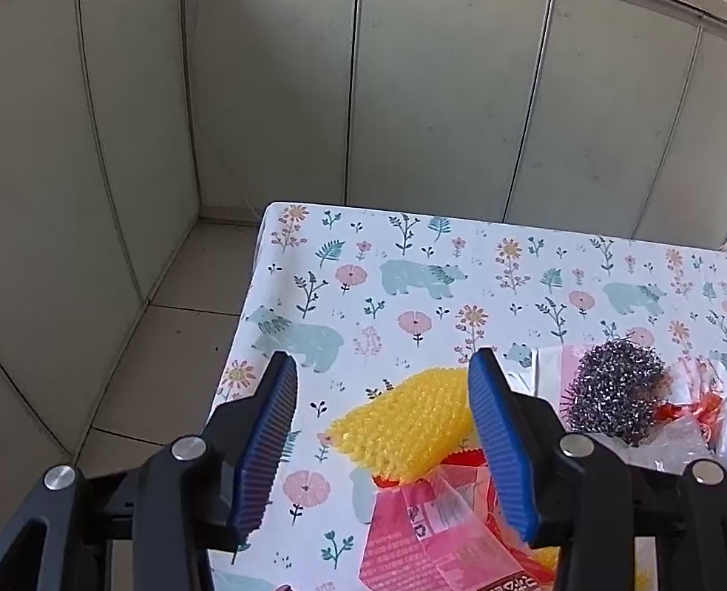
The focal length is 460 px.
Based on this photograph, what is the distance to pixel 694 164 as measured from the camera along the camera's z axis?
93.5 cm

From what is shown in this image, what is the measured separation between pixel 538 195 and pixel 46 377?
1.10 m

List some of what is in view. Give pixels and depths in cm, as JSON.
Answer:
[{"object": "floral tablecloth", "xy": [427, 278], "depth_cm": 34.1}]

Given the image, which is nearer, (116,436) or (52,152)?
(52,152)

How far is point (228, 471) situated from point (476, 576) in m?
0.14

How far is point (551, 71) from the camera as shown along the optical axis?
2.738 feet

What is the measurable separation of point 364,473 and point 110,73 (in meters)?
0.72

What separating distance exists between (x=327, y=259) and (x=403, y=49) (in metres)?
0.69

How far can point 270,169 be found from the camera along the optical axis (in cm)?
104.8

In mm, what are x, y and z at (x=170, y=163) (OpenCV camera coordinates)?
(-430, -281, 913)

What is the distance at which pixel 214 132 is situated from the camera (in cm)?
98.2

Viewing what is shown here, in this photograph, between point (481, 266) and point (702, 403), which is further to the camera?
point (481, 266)

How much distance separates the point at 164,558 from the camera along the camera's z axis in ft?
0.18

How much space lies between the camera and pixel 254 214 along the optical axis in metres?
1.14

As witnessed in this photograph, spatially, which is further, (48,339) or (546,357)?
(48,339)

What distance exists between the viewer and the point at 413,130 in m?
0.96

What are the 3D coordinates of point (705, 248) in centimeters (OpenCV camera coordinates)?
(105.4, -11.9, 111.3)

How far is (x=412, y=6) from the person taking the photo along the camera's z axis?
771 mm
